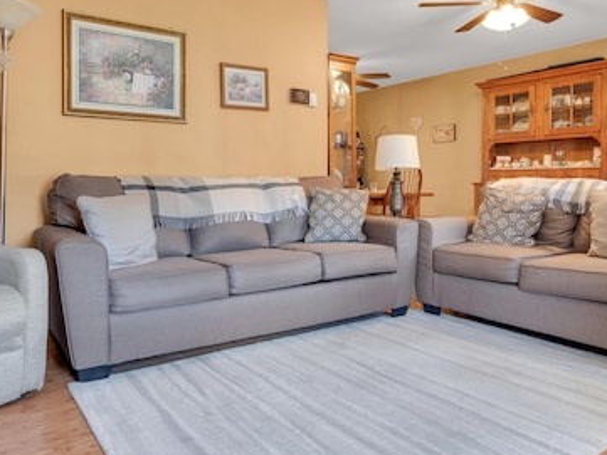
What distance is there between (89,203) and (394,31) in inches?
149

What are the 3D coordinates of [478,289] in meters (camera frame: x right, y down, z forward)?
(1.04, 0.36, 3.14)

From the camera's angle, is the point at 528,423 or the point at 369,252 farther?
the point at 369,252

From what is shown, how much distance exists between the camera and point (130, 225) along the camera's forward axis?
8.67 ft

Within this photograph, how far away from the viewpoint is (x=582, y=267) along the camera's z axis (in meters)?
2.65

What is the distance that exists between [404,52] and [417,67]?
89 cm

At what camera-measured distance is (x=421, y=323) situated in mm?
3254

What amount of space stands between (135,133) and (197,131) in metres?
0.45

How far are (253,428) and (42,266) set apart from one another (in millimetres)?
1050

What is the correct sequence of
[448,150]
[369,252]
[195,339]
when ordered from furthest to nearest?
[448,150], [369,252], [195,339]

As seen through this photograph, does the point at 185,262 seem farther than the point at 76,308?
Yes

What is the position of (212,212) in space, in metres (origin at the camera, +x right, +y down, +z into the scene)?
(-0.56, -0.10, 3.22)

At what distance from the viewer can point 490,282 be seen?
121 inches

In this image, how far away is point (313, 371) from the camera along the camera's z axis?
2.42 metres

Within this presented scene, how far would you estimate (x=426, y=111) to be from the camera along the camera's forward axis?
7.56 metres

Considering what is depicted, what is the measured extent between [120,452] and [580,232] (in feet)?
9.27

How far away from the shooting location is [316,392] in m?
2.20

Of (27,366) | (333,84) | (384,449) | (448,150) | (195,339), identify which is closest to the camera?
(384,449)

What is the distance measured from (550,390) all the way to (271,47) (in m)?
3.02

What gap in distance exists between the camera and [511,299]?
296 centimetres

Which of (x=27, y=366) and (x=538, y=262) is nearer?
(x=27, y=366)

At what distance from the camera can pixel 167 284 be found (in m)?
2.46

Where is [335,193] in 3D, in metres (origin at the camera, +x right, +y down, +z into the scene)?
(0.22, -0.24, 3.54)
